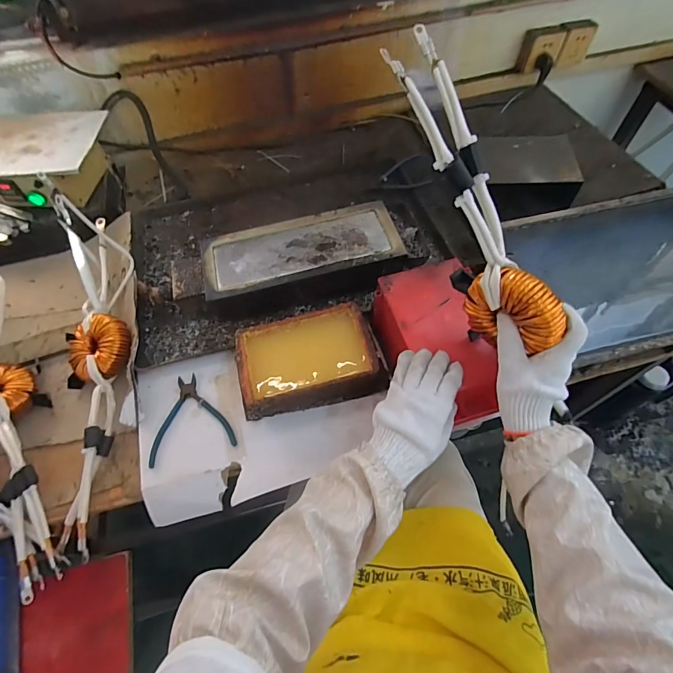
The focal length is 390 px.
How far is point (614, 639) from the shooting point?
30.2 centimetres

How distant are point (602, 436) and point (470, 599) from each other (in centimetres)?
114.2

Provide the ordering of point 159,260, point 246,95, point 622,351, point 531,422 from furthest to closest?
point 246,95
point 159,260
point 622,351
point 531,422

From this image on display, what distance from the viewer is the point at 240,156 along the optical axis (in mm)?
965

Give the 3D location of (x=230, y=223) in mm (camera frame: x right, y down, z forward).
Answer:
(-229, -242, 826)

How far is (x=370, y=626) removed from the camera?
45.3cm

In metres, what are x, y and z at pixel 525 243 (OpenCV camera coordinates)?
(0.348, -0.172, 0.713)

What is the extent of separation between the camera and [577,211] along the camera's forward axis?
0.720 metres

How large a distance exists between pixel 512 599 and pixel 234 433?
0.423 metres

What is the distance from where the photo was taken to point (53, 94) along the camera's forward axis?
83.2 centimetres

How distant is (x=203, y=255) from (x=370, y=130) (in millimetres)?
612

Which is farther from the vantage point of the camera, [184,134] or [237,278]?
[184,134]

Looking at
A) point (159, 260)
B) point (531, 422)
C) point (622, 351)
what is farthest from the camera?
point (159, 260)

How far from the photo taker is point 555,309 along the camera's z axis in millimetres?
397

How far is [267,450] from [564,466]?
381mm

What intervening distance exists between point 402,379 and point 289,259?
0.302 m

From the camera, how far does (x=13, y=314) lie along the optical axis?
2.507ft

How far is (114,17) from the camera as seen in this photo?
763 mm

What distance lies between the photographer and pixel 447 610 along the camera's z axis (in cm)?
47.1

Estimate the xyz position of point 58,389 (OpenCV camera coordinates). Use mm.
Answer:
(-484, 91, 670)

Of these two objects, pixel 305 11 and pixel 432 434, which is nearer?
pixel 432 434

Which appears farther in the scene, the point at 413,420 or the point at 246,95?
the point at 246,95

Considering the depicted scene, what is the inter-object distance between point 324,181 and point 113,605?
865 millimetres
